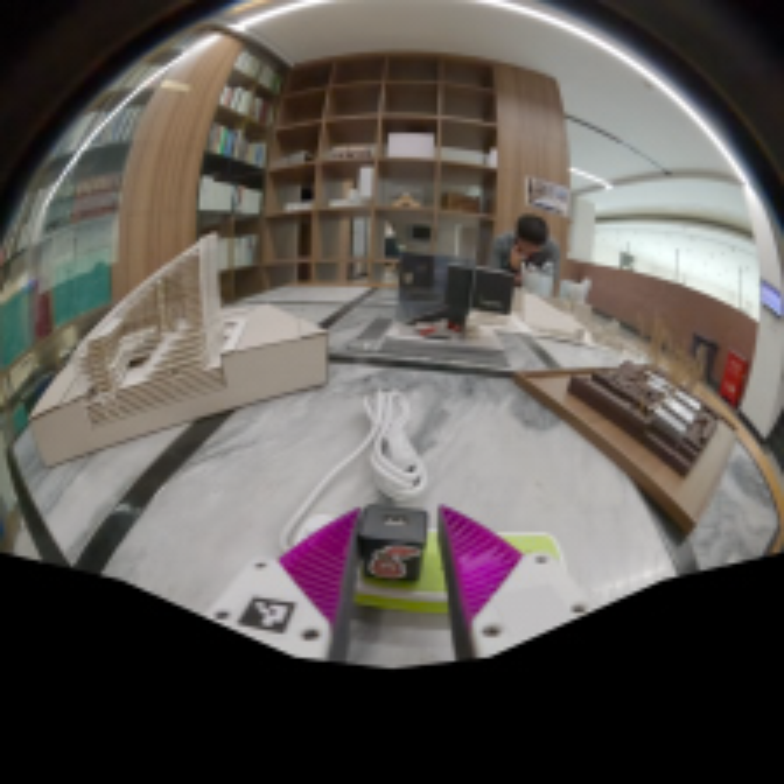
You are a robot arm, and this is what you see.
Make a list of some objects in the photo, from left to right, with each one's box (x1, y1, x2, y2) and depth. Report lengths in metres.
1. white box: [200, 178, 234, 210]; 1.650 m
2. white box: [234, 189, 262, 214]; 2.139 m
3. white cable: [280, 388, 427, 553]; 0.264 m
4. white box: [357, 168, 374, 200]; 2.323 m
5. white box: [388, 133, 434, 158]; 2.171 m

